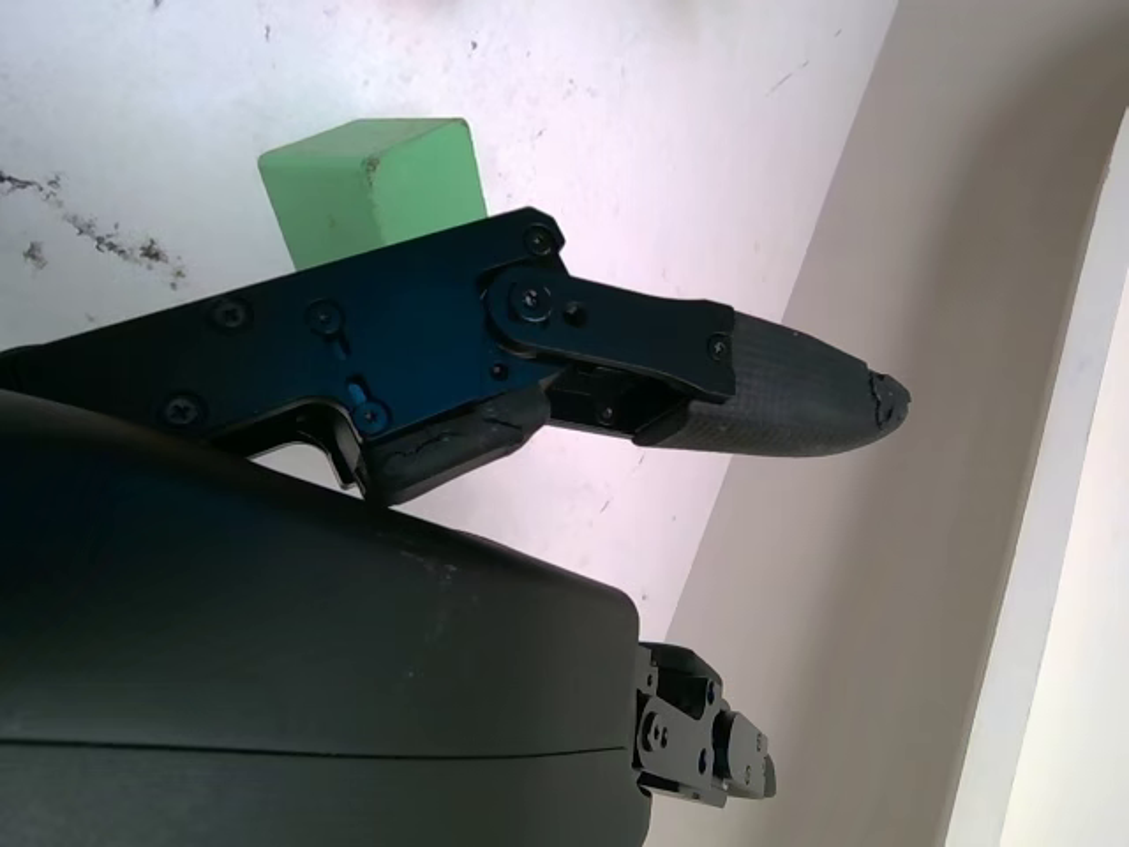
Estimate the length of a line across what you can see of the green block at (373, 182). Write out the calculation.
Physical span ~ 6.6 cm
Opposite edges: (274, 210), (473, 155)
Span in the image = sqrt((473 - 274)**2 + (210 - 155)**2) = 206 px
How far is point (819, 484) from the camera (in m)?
0.795
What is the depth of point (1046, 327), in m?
0.797
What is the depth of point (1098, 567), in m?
0.679
